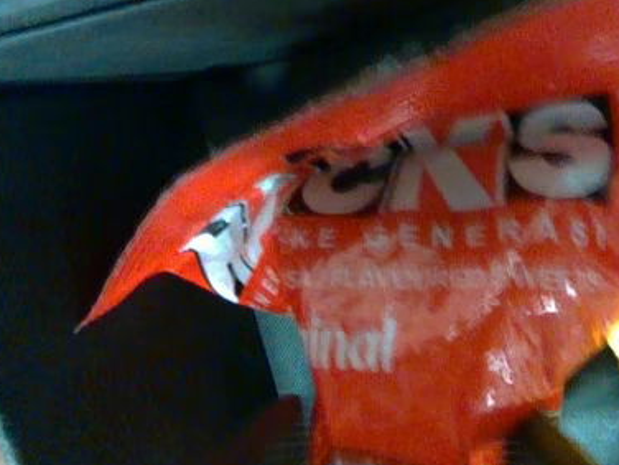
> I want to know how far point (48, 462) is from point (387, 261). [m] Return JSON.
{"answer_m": 0.066}
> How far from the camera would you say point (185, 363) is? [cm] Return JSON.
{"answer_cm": 12.9}
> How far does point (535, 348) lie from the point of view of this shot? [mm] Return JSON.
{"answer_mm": 70}
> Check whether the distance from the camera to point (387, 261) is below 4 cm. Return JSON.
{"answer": false}
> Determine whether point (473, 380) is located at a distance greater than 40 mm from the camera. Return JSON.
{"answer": true}
